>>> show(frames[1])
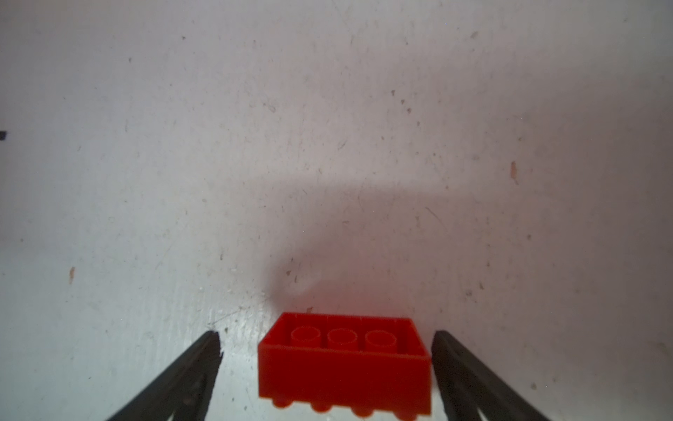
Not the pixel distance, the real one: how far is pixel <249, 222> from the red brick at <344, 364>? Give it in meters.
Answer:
I'd say 0.076 m.
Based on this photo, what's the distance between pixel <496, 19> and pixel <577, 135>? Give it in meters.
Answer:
Roughly 0.060 m in a straight line.
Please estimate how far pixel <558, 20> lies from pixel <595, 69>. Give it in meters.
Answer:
That's roughly 0.025 m.
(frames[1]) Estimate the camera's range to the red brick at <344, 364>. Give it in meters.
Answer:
Close to 0.086 m.
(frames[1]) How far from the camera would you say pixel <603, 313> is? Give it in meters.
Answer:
It's about 0.100 m away.
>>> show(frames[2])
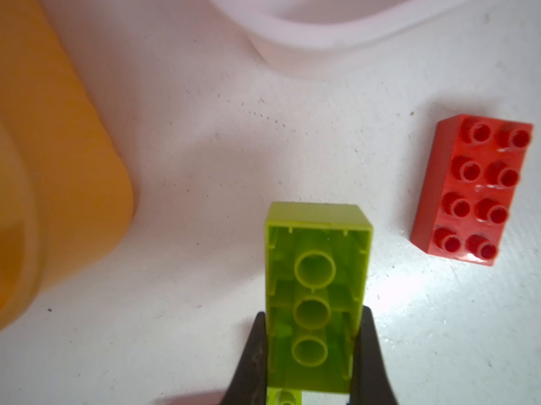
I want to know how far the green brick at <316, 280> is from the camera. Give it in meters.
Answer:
The green brick at <316, 280> sits about 0.075 m away.
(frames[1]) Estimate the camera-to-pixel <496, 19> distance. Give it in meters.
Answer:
Maybe 0.108 m.
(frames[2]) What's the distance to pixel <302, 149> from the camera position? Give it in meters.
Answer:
About 0.130 m from the camera.
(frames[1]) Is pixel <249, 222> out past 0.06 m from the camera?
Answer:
Yes
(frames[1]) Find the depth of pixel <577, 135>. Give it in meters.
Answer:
It's about 0.102 m away.
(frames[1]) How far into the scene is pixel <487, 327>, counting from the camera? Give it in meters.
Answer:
0.107 m or so.
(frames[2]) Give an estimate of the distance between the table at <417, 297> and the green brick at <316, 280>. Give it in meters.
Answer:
Best guess: 0.096 m.
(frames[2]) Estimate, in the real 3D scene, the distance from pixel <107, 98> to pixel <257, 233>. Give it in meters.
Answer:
I'd say 0.121 m.
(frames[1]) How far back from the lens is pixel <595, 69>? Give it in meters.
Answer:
Approximately 0.101 m.
